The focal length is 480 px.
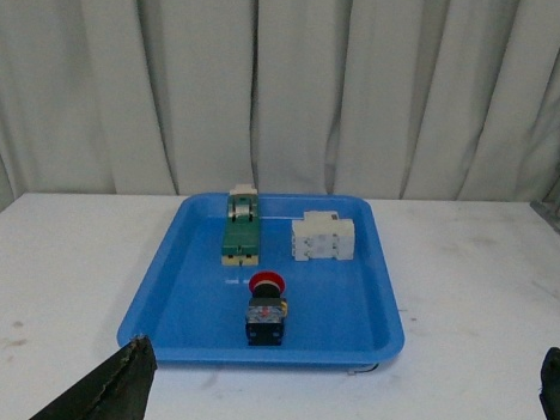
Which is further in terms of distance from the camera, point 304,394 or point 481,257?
point 481,257

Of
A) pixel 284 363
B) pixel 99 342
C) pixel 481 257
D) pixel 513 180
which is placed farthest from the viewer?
pixel 513 180

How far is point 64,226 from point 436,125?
0.533 metres

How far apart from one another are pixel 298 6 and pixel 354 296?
0.350 metres

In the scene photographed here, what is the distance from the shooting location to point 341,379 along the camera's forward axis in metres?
0.421

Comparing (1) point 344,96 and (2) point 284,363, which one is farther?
(1) point 344,96

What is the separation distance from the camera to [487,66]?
0.631 m

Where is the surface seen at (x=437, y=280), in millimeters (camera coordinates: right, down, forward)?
(187, 84, 557)

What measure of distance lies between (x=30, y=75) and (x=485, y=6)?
0.587m

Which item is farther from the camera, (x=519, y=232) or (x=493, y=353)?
(x=519, y=232)

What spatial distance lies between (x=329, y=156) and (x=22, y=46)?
0.428m

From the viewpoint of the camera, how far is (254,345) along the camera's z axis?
453 mm

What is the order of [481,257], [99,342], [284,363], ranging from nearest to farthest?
[284,363], [99,342], [481,257]

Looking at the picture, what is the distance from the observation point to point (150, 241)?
2.076ft

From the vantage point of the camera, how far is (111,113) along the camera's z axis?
66.5 cm

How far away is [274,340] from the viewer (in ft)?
1.469

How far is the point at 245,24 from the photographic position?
601mm

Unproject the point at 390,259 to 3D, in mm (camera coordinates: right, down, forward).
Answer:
(140, 62, 598)

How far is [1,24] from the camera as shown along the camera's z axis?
61.7 cm

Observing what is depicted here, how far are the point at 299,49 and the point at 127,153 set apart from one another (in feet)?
0.932

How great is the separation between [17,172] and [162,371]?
455mm

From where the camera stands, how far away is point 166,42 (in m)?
0.614

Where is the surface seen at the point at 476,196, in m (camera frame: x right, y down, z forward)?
(0.303, -0.020, 0.726)
